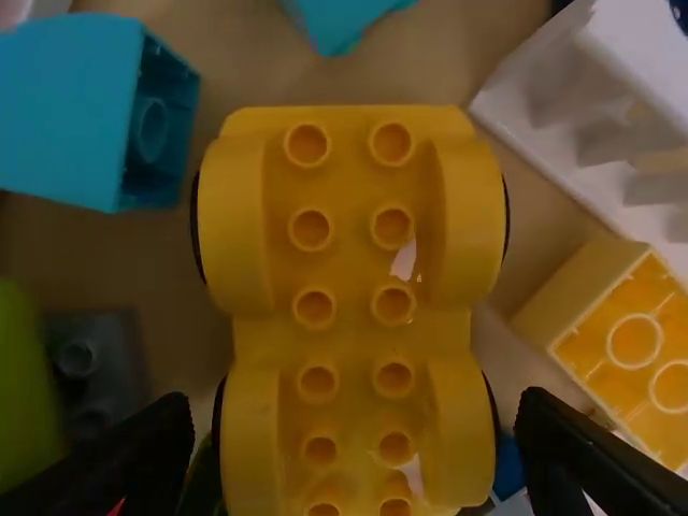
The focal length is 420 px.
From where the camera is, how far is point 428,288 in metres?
0.083

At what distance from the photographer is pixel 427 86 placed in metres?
0.103

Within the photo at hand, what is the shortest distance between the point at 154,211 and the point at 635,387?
0.407 ft

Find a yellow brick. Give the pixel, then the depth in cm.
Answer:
(634, 338), 9.7 cm

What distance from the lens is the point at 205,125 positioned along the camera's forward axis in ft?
0.336

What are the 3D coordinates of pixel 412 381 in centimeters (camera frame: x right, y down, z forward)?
(1.2, 2.4, 8.5)

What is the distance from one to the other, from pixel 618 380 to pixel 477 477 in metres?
0.043

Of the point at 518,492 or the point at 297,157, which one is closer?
the point at 297,157

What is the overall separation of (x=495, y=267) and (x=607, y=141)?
4.3 cm

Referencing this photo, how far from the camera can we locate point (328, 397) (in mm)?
84

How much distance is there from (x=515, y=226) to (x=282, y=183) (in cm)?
6.4

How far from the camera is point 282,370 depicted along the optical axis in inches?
3.36

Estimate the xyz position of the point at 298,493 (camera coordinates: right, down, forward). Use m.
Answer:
(-0.011, 0.048, 0.087)

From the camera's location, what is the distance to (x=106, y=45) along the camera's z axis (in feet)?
0.225

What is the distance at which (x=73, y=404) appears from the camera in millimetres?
99

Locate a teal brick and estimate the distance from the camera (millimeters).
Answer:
(63, 114), 69 millimeters

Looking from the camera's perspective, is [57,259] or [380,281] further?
[57,259]

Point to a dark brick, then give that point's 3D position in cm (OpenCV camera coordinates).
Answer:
(97, 371), at (-6.1, 2.6, 10.0)

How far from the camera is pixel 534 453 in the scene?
86 millimetres
